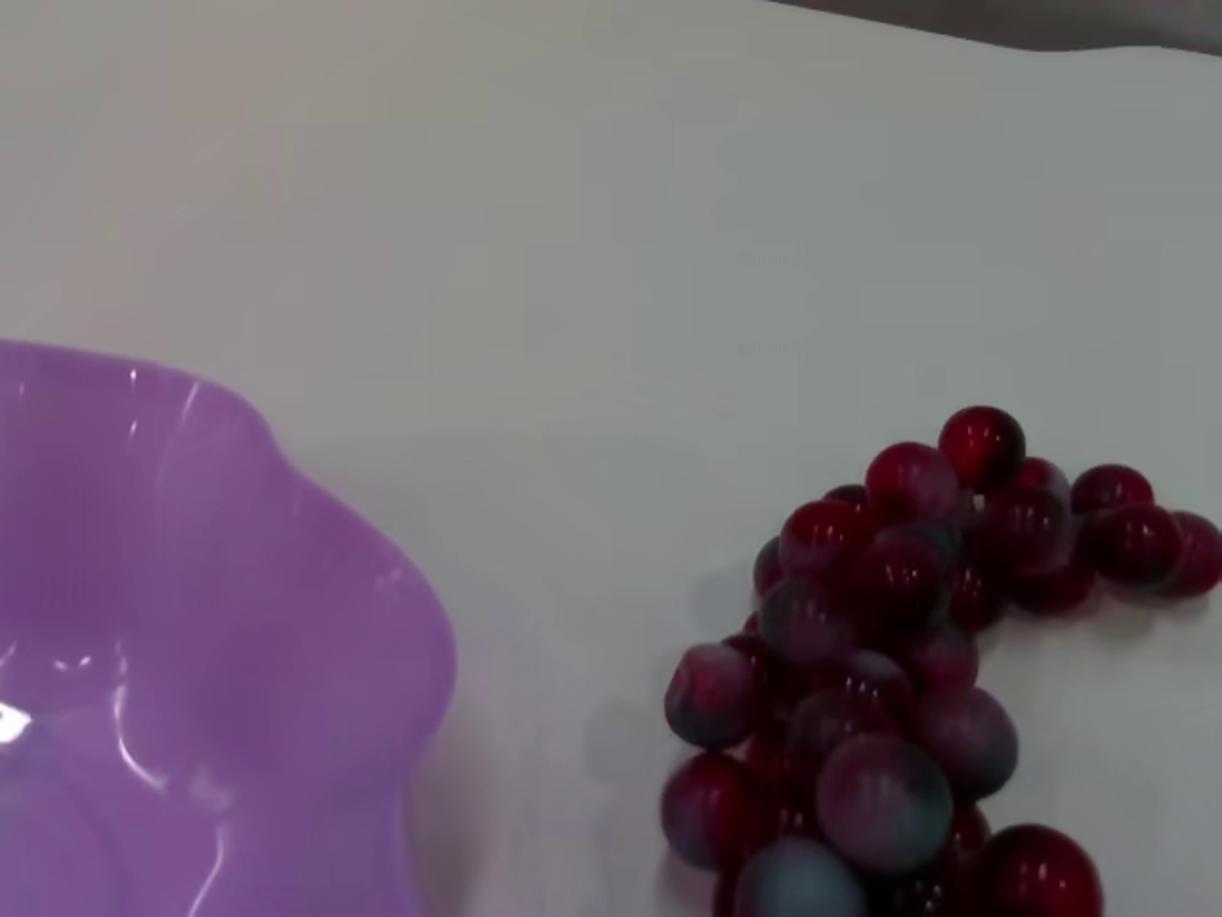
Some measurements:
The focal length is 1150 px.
* **the grape at (x=881, y=797) aperture needed:** 0.8 inches.
* **depth reading for the grape at (x=881, y=797):** 7.0 inches.
